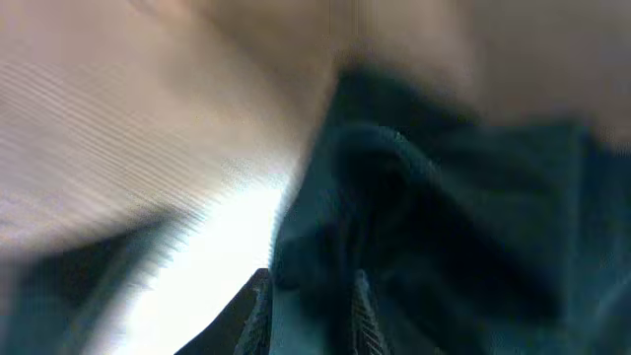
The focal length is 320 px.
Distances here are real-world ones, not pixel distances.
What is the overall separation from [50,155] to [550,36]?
347 mm

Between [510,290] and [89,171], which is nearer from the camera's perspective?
[510,290]

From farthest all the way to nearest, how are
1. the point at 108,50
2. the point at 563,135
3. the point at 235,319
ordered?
the point at 108,50 → the point at 563,135 → the point at 235,319

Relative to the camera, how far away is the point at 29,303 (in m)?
0.23

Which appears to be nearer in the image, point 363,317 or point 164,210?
point 363,317

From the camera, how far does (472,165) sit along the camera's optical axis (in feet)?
0.67

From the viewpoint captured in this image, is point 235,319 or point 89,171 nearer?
point 235,319

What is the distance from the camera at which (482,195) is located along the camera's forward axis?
0.20 meters

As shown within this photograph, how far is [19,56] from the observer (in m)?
0.23

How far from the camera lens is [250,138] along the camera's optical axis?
0.708ft

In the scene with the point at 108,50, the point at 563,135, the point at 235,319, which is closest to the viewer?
the point at 235,319

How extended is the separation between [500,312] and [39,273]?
0.32 meters

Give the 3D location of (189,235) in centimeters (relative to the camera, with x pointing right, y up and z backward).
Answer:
(-8.5, -4.1, -22.1)

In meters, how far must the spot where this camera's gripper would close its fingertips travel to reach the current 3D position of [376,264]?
0.12

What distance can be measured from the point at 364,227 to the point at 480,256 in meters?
0.08

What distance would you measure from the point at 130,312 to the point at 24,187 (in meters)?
0.12

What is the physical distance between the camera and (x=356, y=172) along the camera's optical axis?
208 millimetres

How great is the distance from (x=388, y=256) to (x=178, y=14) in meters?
0.22

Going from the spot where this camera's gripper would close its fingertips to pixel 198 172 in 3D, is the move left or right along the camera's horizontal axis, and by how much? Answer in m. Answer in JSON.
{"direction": "left", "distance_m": 0.078}

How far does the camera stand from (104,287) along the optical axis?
0.746 feet

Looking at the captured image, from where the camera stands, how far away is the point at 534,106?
0.20 metres

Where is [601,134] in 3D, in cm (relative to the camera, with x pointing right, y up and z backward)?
(18.0, 2.6, -19.7)

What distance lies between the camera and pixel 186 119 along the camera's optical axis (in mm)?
219

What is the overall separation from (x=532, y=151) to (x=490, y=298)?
98mm

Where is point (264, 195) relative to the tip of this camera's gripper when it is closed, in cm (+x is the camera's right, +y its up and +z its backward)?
(-3.2, 2.2, -12.1)

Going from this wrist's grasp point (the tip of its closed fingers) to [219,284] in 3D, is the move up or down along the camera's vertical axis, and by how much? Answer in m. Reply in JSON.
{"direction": "down", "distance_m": 0.040}

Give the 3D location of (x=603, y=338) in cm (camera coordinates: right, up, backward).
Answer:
(18.3, -10.2, -20.0)
